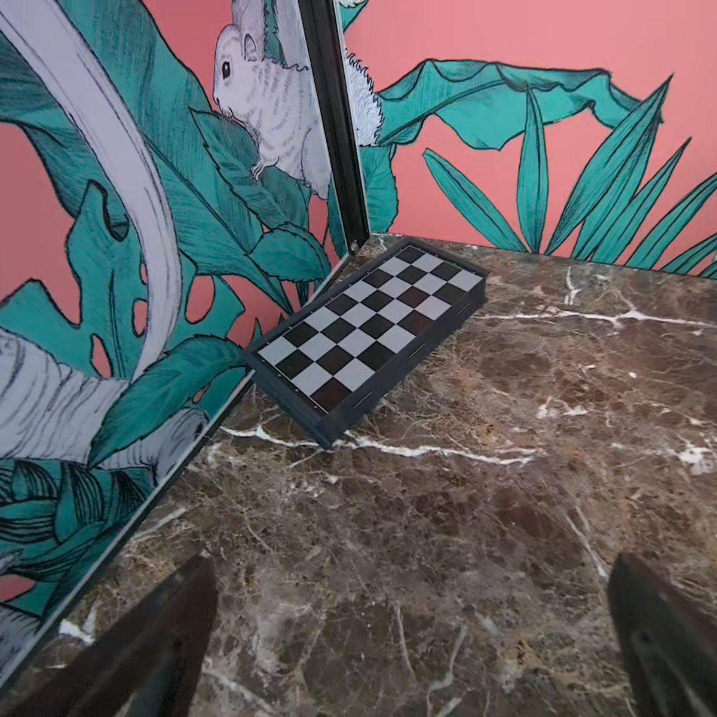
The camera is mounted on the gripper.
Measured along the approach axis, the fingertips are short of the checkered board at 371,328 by 11.9 in.
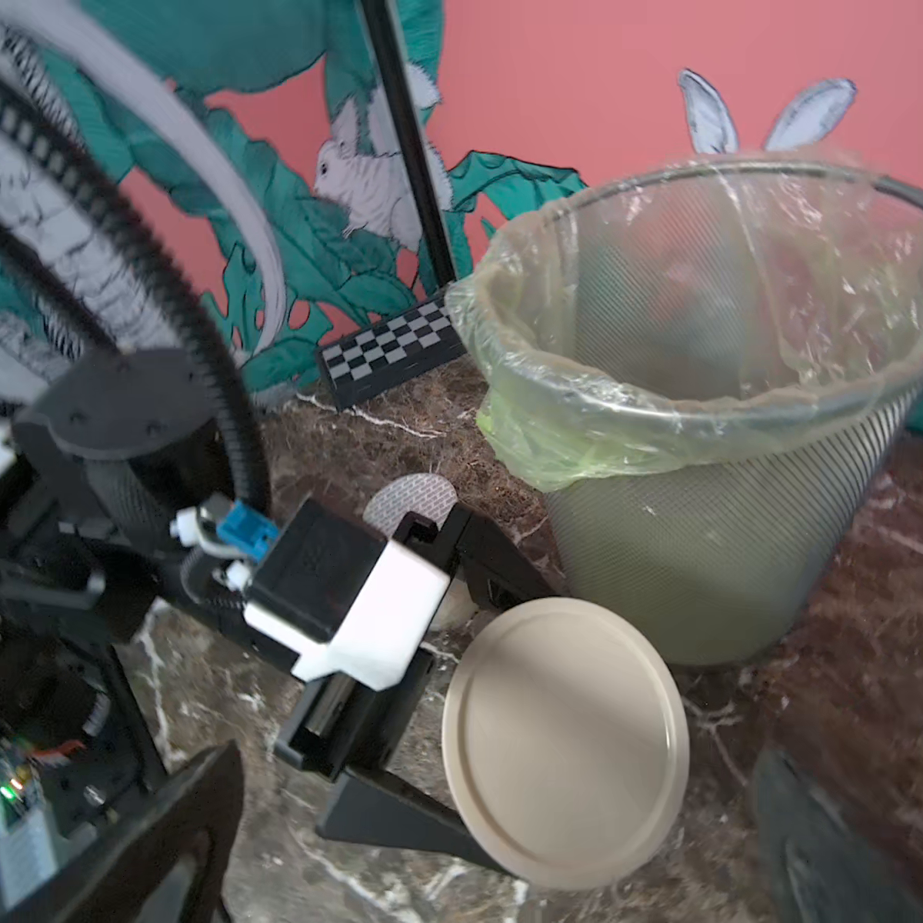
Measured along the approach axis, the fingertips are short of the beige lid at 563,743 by 2.0 in.
